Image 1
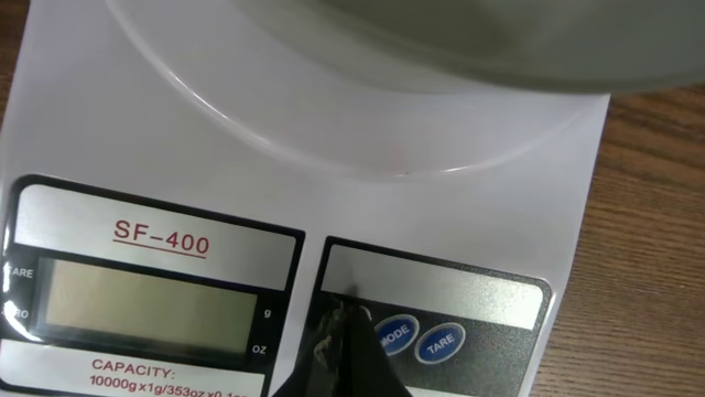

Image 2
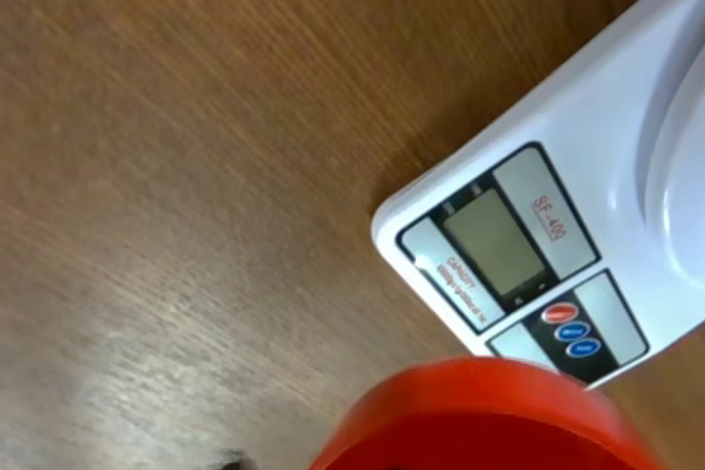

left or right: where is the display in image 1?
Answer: Left
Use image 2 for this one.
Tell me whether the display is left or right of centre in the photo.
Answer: Right
